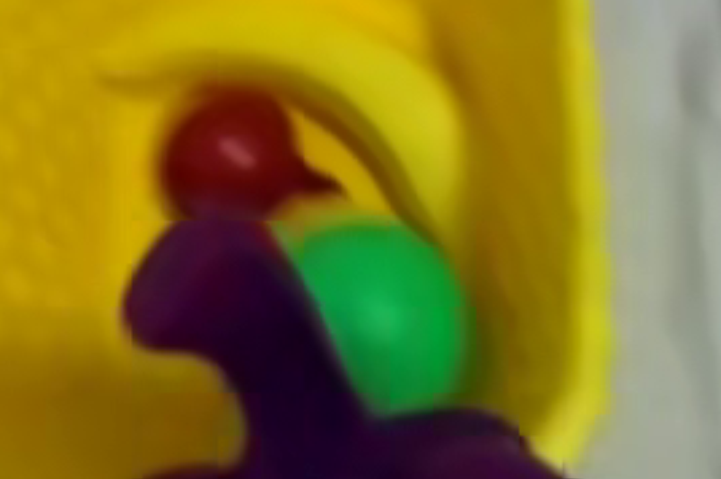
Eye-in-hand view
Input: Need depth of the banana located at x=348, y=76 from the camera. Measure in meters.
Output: 0.37 m.
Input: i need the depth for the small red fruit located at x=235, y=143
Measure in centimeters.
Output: 36 cm.
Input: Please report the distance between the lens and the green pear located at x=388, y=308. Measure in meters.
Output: 0.32 m.
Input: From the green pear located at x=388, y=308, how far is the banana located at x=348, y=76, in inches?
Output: 4 in.
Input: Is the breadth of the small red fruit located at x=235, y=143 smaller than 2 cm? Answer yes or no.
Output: No.
